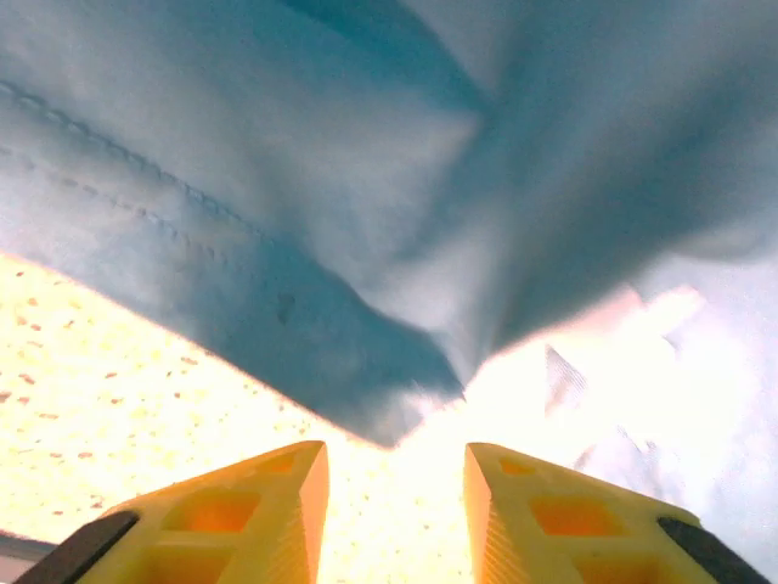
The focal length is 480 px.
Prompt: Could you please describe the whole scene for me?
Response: A piece of bluish cloth with folds and a stitched hem hangs or lies over a pale, speckled surface. Two yellow-orange gripper fingers reach in from the bottom edge, on either side of the cloth's lower tip. The lighting is very bright, and part of the right side is washed out.

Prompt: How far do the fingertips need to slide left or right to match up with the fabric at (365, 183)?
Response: Should be 0.6 cm to the left.

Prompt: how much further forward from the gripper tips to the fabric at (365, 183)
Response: Close to 2.1 cm.

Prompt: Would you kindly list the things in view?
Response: Cloth, speckled surface, two gripper fingers.

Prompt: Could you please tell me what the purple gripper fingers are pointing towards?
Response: The fingers are yellow-orange, not purple; they point towards the cloth.

